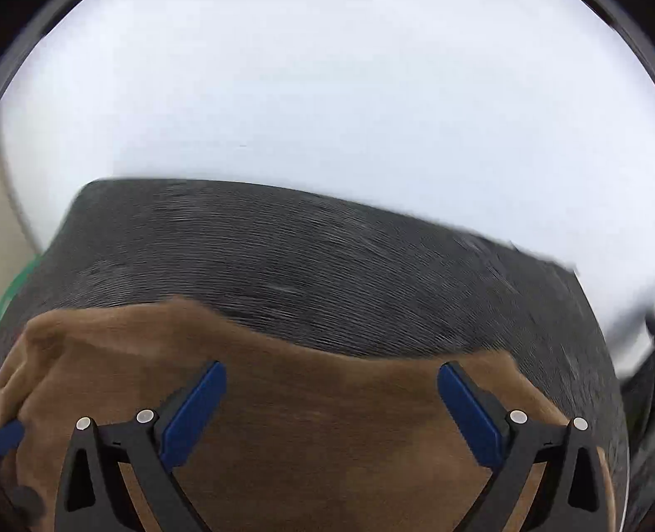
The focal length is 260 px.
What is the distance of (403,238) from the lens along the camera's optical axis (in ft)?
0.742

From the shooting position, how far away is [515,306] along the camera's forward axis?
19.1 centimetres

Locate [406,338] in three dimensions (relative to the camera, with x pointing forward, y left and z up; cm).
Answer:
(16.1, -5.3, -4.8)

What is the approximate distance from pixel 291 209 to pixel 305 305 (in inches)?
3.88

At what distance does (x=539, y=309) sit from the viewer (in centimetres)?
19.2

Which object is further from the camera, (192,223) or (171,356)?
(192,223)

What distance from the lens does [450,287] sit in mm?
196

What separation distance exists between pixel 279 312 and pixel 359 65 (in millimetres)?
203

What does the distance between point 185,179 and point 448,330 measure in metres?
0.304

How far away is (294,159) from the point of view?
0.778ft

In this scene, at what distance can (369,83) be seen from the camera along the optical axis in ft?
0.568

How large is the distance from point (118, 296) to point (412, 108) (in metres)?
0.283

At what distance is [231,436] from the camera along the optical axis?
10.1cm

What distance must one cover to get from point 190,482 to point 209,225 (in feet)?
0.628

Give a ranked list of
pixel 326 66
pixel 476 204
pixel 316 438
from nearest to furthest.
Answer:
pixel 316 438
pixel 326 66
pixel 476 204

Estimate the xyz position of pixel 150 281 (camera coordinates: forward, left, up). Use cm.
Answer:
(16.2, 13.4, -0.9)

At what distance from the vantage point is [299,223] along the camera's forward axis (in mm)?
218

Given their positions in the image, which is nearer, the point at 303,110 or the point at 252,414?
the point at 252,414

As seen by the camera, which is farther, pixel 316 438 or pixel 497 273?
pixel 497 273

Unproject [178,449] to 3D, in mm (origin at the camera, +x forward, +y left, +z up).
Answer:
(56, 48, -57)

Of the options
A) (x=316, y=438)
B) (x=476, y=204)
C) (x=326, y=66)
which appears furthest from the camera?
(x=476, y=204)

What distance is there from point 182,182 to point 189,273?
128 mm

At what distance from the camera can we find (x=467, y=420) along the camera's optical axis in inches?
2.81
